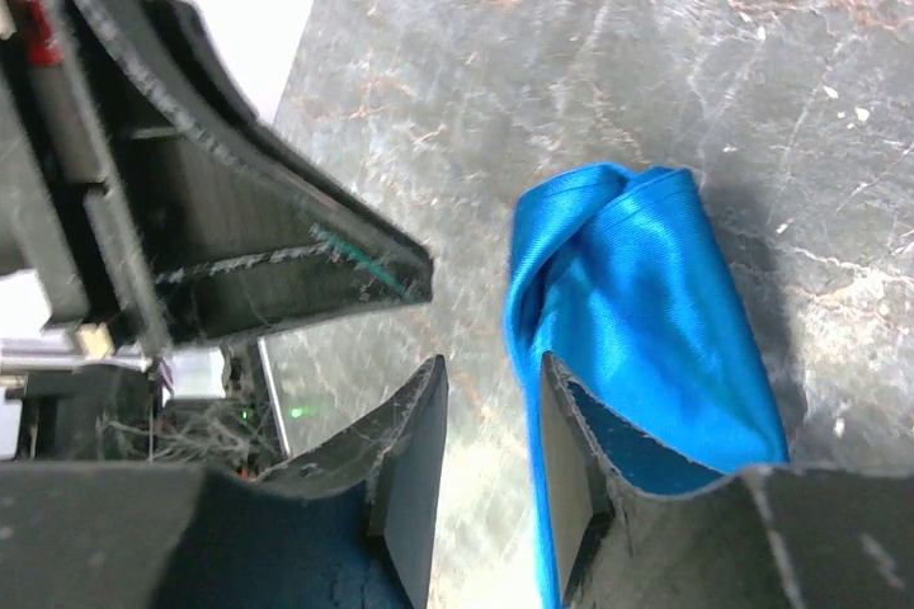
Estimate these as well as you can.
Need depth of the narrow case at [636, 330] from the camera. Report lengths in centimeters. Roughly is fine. 15
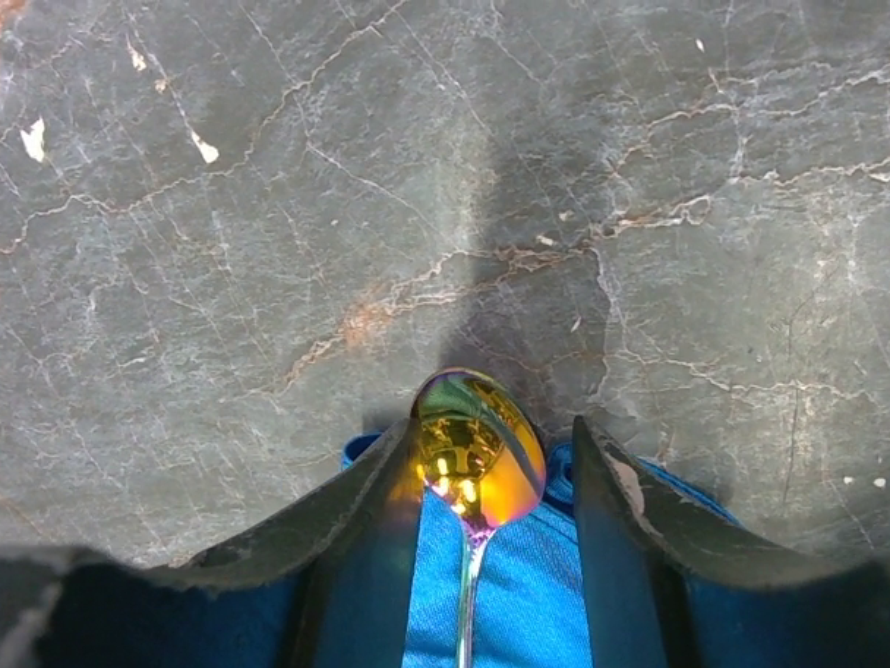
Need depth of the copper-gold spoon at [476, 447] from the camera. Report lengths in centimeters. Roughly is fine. 15
